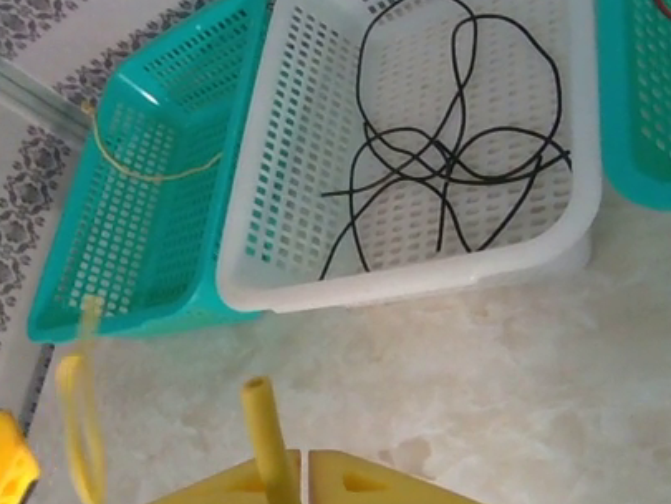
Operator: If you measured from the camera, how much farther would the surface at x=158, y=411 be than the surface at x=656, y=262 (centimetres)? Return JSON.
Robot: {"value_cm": 22.2}
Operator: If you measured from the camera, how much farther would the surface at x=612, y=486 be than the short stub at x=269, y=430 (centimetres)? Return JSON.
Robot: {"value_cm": 28.2}
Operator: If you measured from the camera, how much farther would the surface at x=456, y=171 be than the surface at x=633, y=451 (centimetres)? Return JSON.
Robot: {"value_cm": 14.2}
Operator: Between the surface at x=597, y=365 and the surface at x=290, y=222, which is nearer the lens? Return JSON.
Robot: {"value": "surface at x=597, y=365"}
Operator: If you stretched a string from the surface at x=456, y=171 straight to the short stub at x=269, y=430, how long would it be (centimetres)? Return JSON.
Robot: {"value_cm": 44.3}
